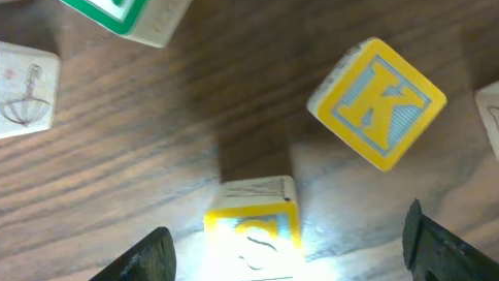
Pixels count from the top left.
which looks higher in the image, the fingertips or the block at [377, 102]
The block at [377, 102].
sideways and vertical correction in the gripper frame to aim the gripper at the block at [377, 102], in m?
Right by 0.029 m, up by 0.036 m.
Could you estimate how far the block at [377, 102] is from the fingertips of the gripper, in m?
0.052 m.
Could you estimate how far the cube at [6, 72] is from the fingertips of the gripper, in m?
0.101 m.
